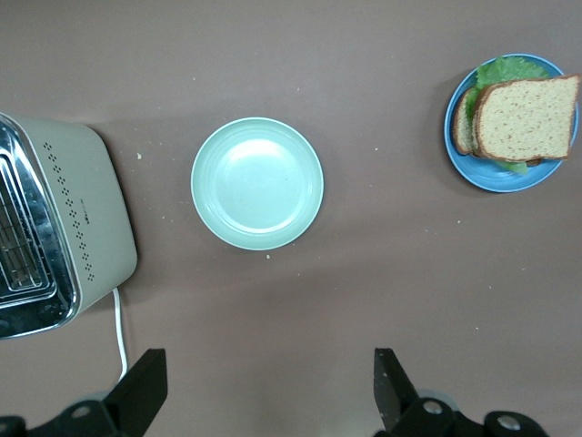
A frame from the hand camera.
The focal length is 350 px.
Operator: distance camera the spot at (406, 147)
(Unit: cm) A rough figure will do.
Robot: 54cm.
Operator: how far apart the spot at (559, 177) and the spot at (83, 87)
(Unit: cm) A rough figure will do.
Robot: About 75cm apart.
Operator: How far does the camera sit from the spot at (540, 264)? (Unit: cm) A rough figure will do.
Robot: It's 58cm away.
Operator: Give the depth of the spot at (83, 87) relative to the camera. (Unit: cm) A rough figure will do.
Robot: It's roughly 52cm from the lens.
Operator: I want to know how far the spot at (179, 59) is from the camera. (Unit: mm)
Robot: Approximately 516mm.
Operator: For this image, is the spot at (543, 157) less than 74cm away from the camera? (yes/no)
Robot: Yes.
